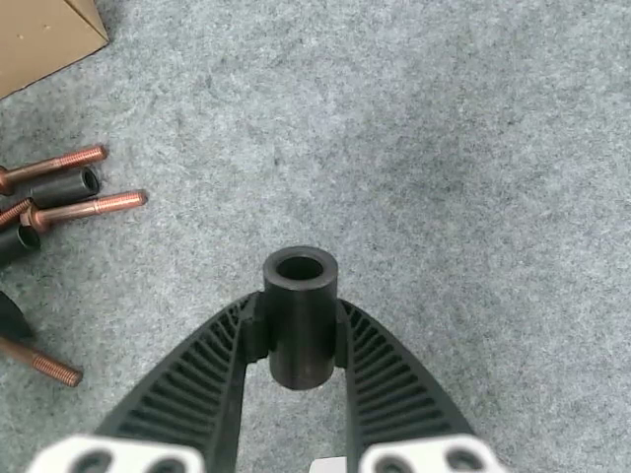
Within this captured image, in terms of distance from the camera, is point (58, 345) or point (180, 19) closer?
point (58, 345)

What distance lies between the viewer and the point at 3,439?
0.271 meters

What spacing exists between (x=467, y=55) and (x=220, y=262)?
201 millimetres

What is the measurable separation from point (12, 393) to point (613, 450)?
0.353 m

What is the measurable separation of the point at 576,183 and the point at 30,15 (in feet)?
1.083

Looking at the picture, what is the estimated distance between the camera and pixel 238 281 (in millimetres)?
272

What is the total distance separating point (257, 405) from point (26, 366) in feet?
0.486

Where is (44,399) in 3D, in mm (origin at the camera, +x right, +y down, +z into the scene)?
(-171, 100, 272)

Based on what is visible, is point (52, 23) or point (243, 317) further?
point (52, 23)

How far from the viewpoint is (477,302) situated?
0.259m

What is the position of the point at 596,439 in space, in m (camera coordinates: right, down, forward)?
(0.149, 0.111, 0.243)

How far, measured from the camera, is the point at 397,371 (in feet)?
0.329

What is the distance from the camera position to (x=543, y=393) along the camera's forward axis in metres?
0.249

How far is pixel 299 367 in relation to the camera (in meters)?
0.126

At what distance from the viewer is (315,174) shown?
277 millimetres

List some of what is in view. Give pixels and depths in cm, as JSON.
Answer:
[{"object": "black sleeve", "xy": [298, 315], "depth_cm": 11.7}]

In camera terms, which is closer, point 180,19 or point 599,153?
point 599,153

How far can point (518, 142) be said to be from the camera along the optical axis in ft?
0.884
